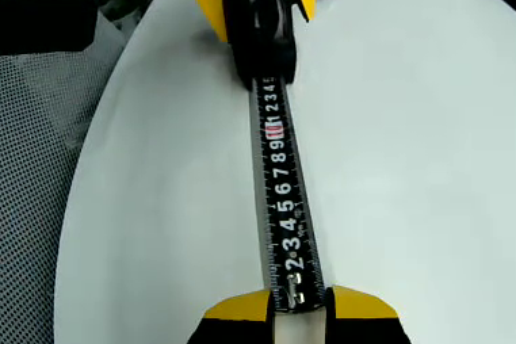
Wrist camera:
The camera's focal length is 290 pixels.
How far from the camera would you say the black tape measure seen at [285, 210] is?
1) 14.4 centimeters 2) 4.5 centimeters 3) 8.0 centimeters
1)
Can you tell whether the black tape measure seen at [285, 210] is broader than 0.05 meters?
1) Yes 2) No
2)
